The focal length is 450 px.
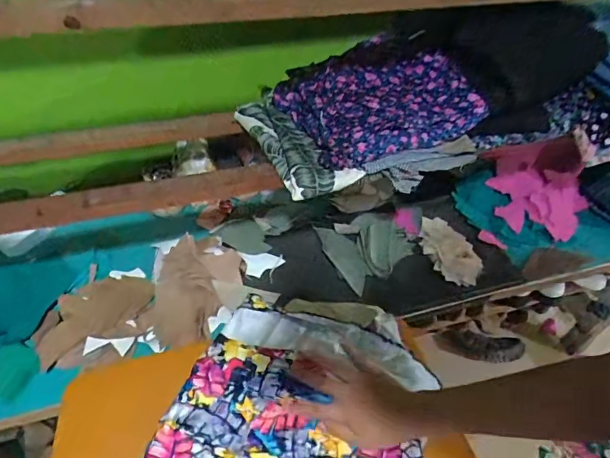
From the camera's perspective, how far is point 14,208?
0.574m

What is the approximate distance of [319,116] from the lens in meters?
0.665

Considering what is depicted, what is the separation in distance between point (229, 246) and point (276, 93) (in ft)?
0.973

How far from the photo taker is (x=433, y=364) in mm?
1424

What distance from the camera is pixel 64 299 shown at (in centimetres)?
75.4

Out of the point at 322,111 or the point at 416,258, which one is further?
the point at 416,258

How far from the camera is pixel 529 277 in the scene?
2.882 ft

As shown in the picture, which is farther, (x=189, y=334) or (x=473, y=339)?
(x=473, y=339)

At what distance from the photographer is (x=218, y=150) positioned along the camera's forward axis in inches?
34.78

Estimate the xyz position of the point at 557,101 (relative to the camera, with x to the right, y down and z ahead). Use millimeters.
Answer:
(398, -200, 715)

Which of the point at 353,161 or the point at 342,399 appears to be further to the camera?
the point at 353,161

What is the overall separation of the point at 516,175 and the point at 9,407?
3.411ft

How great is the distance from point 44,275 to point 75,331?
0.488 feet

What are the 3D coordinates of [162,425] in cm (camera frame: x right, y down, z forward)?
(-16.0, 22.0, 50.8)

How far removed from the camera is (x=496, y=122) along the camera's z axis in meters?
0.671

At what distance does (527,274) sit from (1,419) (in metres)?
0.917

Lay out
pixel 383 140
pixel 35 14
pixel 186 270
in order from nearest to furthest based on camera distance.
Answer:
pixel 35 14 < pixel 383 140 < pixel 186 270

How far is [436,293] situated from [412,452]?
0.380 meters

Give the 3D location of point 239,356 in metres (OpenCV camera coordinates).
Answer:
(-0.083, 0.160, 0.569)

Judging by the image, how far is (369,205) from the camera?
95.7cm

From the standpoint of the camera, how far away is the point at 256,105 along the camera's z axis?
0.730 m

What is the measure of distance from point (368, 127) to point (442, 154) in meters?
0.120

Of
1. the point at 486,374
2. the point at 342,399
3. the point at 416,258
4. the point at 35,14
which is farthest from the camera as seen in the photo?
the point at 486,374
